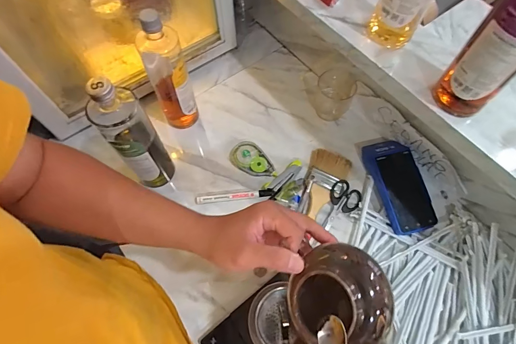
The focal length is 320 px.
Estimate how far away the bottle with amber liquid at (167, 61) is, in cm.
60.2
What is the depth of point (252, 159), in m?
0.66
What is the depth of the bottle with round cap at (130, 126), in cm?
52.9
